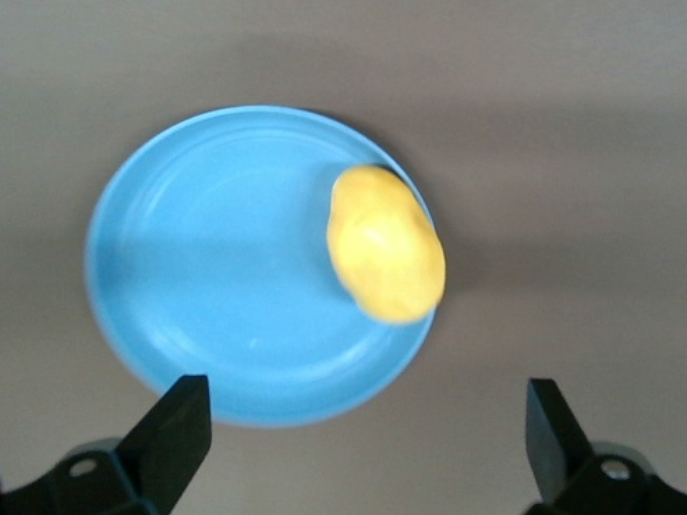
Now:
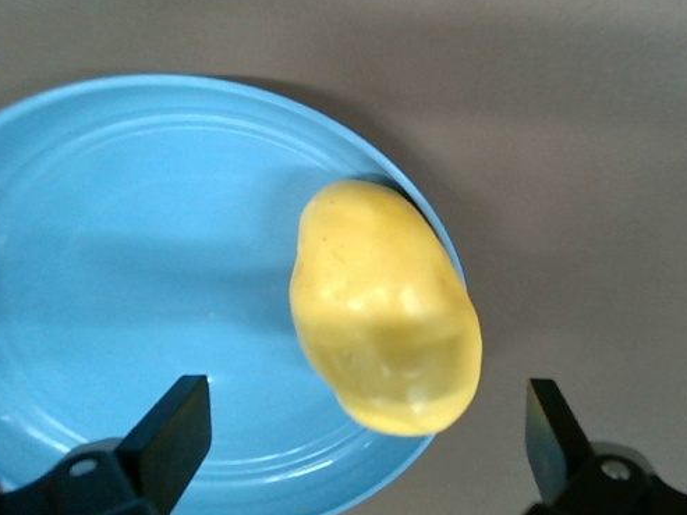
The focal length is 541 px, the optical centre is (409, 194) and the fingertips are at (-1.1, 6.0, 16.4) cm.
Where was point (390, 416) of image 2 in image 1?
[391, 307]
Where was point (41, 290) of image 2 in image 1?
[171, 242]
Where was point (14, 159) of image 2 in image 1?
[162, 161]
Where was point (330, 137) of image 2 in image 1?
[351, 141]
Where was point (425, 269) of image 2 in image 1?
[406, 209]
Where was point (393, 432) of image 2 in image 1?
[394, 319]
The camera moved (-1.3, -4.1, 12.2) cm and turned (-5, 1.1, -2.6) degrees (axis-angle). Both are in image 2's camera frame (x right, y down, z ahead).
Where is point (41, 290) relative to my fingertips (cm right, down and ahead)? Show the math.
Same point in image 1: (171, 242)
Lens distortion: small
Without the rotation = (171, 242) rotated by (5, -1.1, 2.6) degrees = (158, 184)
Disparity in x = 158 - 41 = 117 px
Pixels from centre = 158 - 409 = -251 px
Depth = (focal length * move right - pixels from centre * move ahead) / disparity = (541 * (-1.3) - (-251) * 12.2) / 117 = (-703.3 - (-3062.2)) / 117 = 2358.9 / 117 = 20.2 cm
Right of the camera: about -13.9 cm
Down from the camera: about 3.6 cm
Offset = (right, down, depth) - fingertips = (-13.9, 3.6, 20.2) - (-1.1, 6.0, 16.4) = (-12.8, -2.4, 3.8) cm
Between the fingers? no
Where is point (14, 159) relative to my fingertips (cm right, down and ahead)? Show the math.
Same point in image 1: (162, 161)
Lens distortion: small
Without the rotation = (162, 161) rotated by (5, -1.1, 2.6) degrees = (150, 101)
Disparity in x = 150 - 14 = 136 px
Pixels from centre = 150 - 409 = -259 px
Depth = (focal length * move right - pixels from centre * move ahead) / disparity = (541 * (-1.3) - (-259) * 12.2) / 136 = (-703.3 - (-3159.8)) / 136 = 2456.5 / 136 = 18.1 cm
Right of the camera: about -13.4 cm
Down from the camera: about -1.2 cm
Offset = (right, down, depth) - fingertips = (-13.4, -1.2, 18.1) - (-1.1, 6.0, 16.4) = (-12.3, -7.2, 1.7) cm
Between the fingers? no
